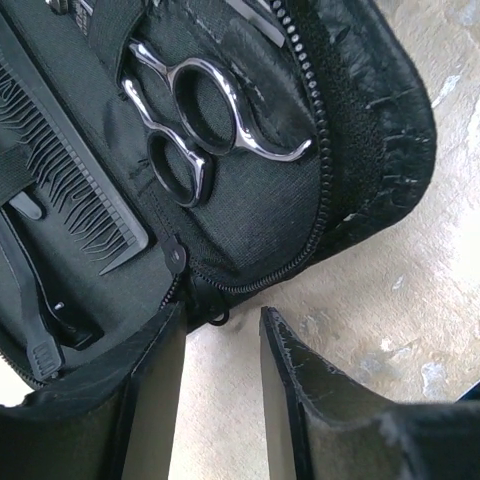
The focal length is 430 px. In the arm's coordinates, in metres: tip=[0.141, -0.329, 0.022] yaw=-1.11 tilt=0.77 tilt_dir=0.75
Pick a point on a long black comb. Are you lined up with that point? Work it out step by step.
Long black comb: pixel (71, 179)
Spot straight below the gripper: (221, 314)
Offset right in the picture ≈ -0.054 m
Offset up in the picture ≈ 0.047 m
Picture right, in the arm's axes = (cos(yaw), sin(yaw)) = (cos(-1.11), sin(-1.11)) = (0.445, -0.896)
Picture up, in the arm's axes = (-sin(yaw), cos(yaw)) = (0.896, 0.445)
Move = offset right × picture right + offset up × picture up = -0.054 × (0.445, -0.896) + 0.047 × (0.896, 0.445) = (0.018, 0.069) m
Goal = tip + move = (0.141, -0.329) + (0.018, 0.069) = (0.159, -0.260) m
Distance to move = √(0.018² + 0.069²) = 0.071 m
Lined up (within 0.02 m)? 0.071 ≥ 0.02, so no
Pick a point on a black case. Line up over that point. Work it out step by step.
Black case: pixel (286, 214)
Spot straight below the gripper: (221, 314)
Offset right in the picture ≈ 0.027 m
Offset up in the picture ≈ 0.037 m
Picture right, in the arm's axes = (cos(yaw), sin(yaw)) = (cos(-1.11), sin(-1.11)) = (0.445, -0.896)
Picture up, in the arm's axes = (-sin(yaw), cos(yaw)) = (0.896, 0.445)
Move = offset right × picture right + offset up × picture up = 0.027 × (0.445, -0.896) + 0.037 × (0.896, 0.445) = (0.045, -0.008) m
Goal = tip + move = (0.141, -0.329) + (0.045, -0.008) = (0.186, -0.337) m
Distance to move = √(0.045² + (-0.008)²) = 0.046 m
Lined up before moving (within 0.02 m)? 0.046 ≥ 0.02, so no
